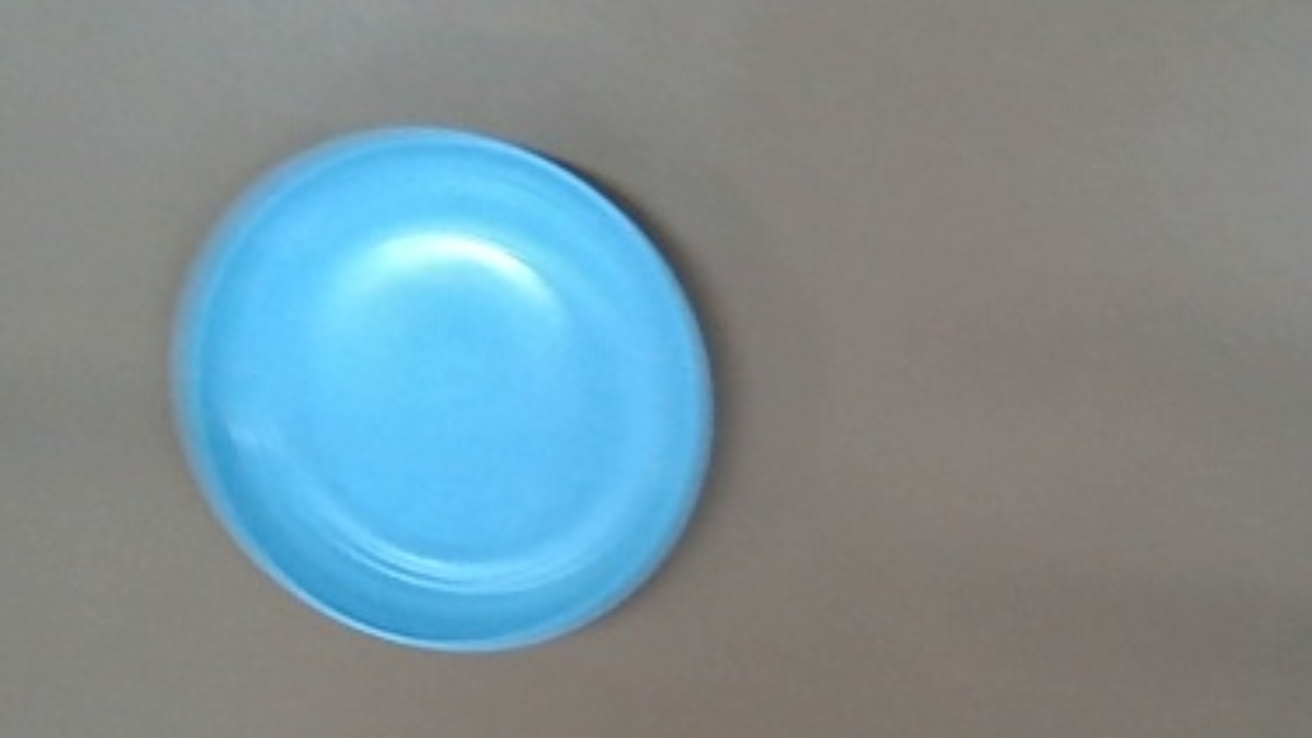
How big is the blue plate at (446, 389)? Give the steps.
Physical size: about 20.3 cm
Opposite edges: (198, 267), (689, 512)
Apparent size = sqrt((689 - 198)^2 + (512 - 267)^2) = 549 px
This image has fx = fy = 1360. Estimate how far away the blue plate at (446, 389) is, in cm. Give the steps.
Distance from the camera = focal length * physical size / apparent size = 1360 * 20.3 / 549 = 50.3 cm
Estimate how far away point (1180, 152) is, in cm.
51.4
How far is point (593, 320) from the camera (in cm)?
52.5
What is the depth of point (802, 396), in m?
0.539
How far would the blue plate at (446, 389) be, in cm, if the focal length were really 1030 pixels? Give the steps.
Distance from the camera = focal length * physical size / apparent size = 1030 * 20.3 / 549 = 38.1 cm
